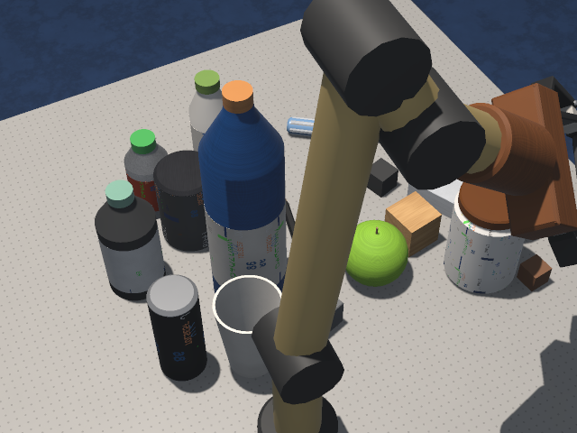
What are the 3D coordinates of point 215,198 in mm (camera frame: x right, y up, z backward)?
(-74, 19, -984)

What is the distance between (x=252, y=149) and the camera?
942mm

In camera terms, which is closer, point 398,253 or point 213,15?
point 398,253

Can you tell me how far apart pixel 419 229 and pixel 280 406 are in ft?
1.046

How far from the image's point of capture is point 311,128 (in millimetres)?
1302

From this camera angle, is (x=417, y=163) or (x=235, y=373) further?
(x=235, y=373)

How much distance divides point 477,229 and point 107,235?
1.336 feet

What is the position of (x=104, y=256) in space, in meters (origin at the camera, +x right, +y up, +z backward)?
(-0.211, -0.046, -1.101)

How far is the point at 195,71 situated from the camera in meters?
1.409

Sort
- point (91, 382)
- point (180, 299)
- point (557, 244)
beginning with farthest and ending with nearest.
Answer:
1. point (91, 382)
2. point (180, 299)
3. point (557, 244)

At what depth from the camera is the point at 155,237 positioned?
109.1 cm

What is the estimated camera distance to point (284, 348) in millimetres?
861

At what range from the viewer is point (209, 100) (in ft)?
3.801

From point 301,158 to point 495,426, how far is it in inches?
17.66

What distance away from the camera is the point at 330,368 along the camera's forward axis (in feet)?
2.859

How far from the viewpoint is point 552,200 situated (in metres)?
0.779

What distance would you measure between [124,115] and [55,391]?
443mm
